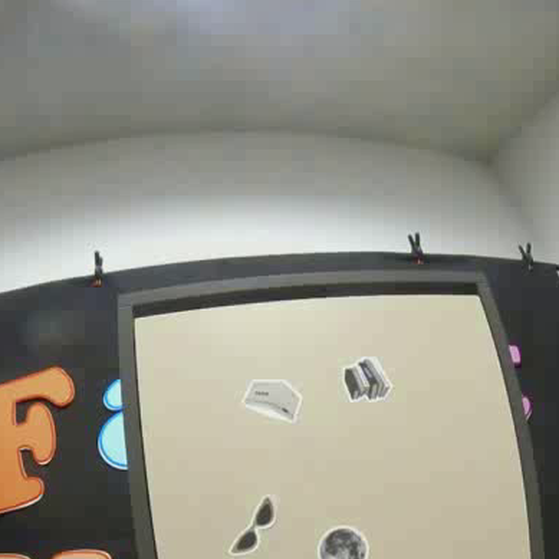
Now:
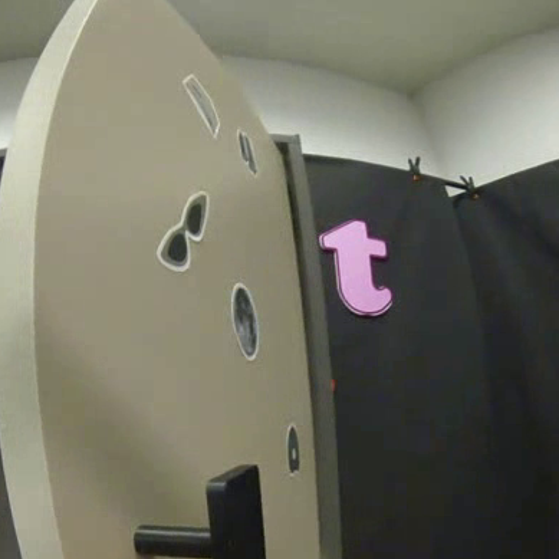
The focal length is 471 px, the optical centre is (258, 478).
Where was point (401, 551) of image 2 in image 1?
out of view
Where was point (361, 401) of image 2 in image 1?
hidden
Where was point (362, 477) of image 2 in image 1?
out of view
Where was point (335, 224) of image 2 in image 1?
hidden
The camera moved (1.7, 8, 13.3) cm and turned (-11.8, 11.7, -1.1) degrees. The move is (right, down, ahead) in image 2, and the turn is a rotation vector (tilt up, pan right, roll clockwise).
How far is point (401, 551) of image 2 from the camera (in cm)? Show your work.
Same point in image 1: out of view, so can't triangulate
Estimated depth ≈ 112.7 cm
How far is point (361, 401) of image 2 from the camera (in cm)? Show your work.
Same point in image 1: hidden, so can't triangulate
Estimated depth ≈ 104.9 cm
